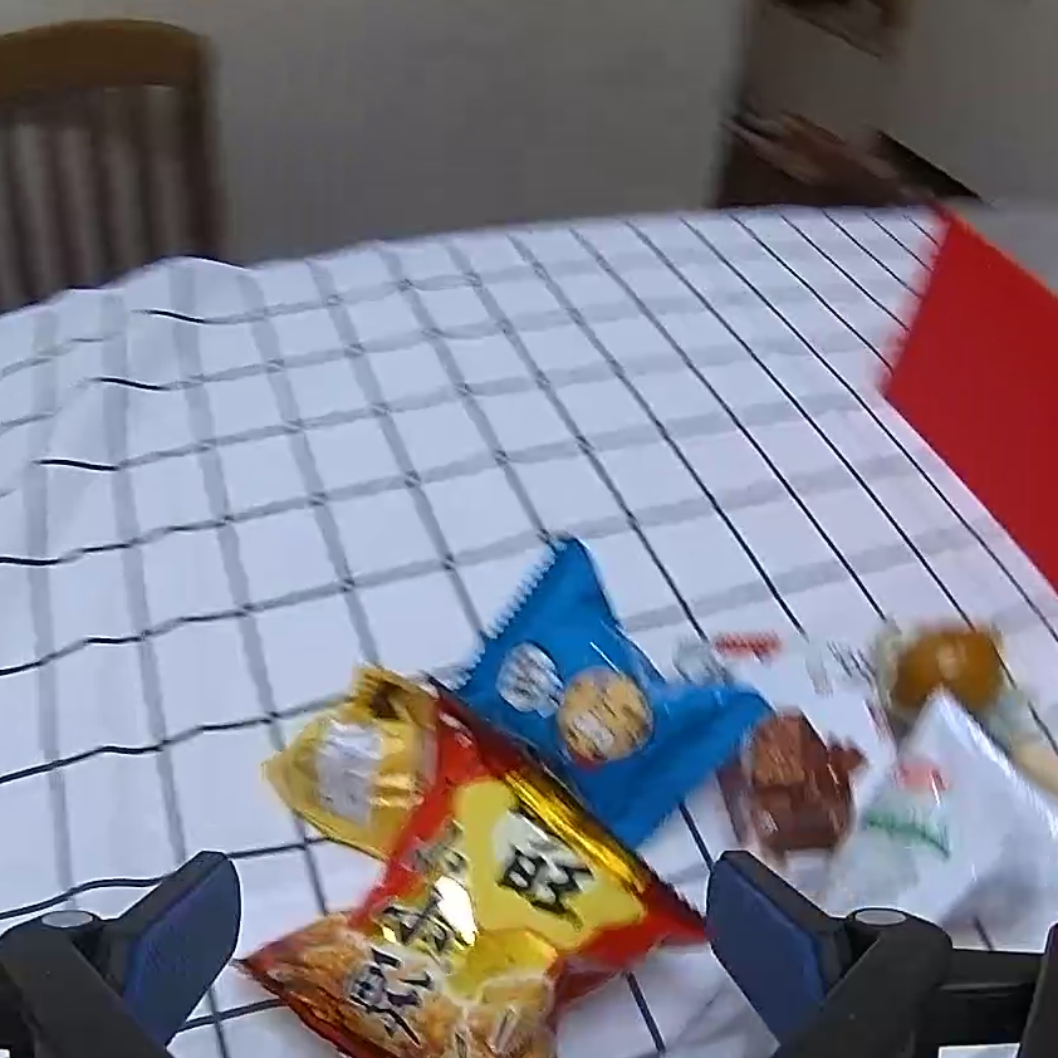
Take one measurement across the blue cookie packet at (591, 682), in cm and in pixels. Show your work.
True span ≈ 7.8 cm
Endpoints: (510, 613), (704, 779)
Span in pixels = √((704 − 510)² + (779 − 613)²) = 255 px
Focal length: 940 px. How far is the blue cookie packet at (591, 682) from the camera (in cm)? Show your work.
Depth = focal length × true span / span in pixels = 940 × 7.8 / 255 = 28.8 cm
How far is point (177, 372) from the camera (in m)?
0.411
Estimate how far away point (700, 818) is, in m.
0.286
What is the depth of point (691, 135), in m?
1.226
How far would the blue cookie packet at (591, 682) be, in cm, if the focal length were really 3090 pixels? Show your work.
Depth = focal length × true span / span in pixels = 3090 × 7.8 / 255 = 94.5 cm
